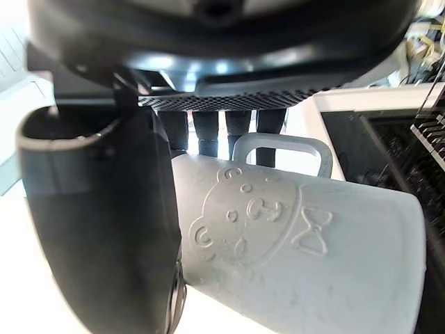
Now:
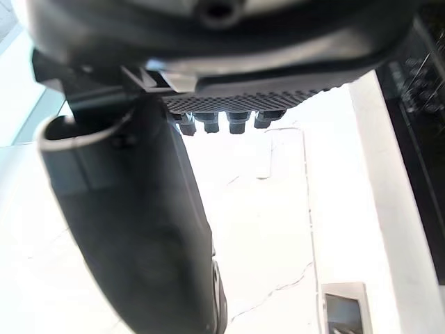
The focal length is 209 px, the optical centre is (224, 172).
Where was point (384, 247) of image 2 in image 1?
out of view
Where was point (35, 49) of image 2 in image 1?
on the gripper
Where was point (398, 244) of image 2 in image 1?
out of view
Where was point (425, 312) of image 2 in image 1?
out of view
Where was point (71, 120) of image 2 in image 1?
on the gripper
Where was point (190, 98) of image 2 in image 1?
on the gripper
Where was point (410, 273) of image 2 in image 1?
out of view
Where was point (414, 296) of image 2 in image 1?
out of view
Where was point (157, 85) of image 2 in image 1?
on the gripper
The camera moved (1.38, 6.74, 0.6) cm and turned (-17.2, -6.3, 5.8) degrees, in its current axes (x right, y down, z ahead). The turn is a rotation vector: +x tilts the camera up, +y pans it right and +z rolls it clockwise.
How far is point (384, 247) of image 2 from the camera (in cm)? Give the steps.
Same point in image 1: out of view, so can't triangulate
Depth by eye ≈ 20.8 cm
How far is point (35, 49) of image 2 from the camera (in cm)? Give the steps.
Same point in image 1: it moves with the camera, so can't triangulate
Depth by eye ≈ 4.6 cm
